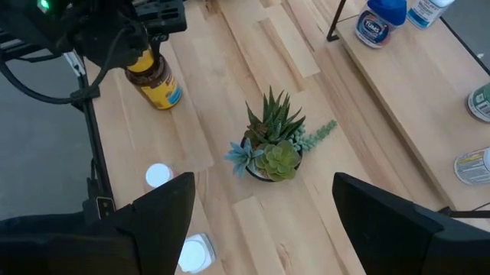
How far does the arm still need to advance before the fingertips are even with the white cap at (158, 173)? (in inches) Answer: approx. 9.9 in
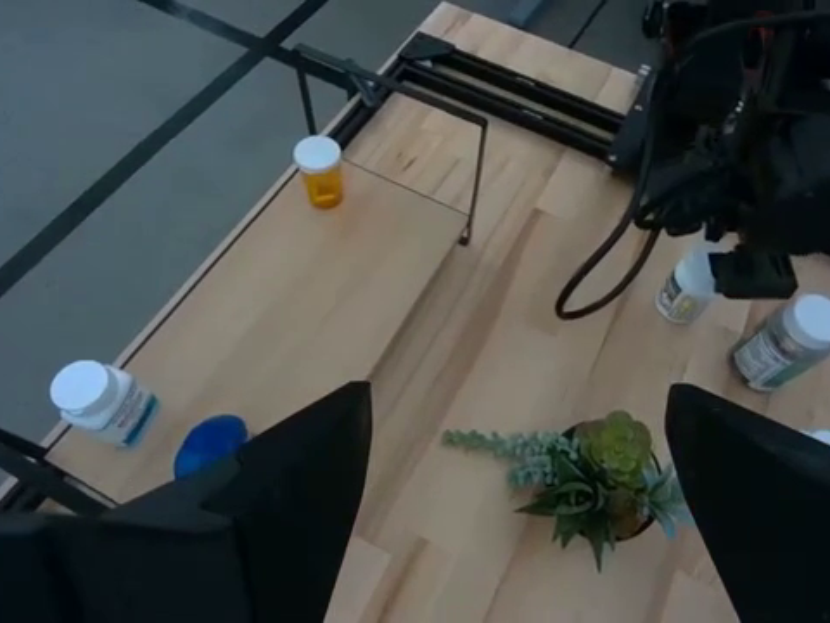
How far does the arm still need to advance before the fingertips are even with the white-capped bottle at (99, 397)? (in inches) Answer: approx. 10.3 in
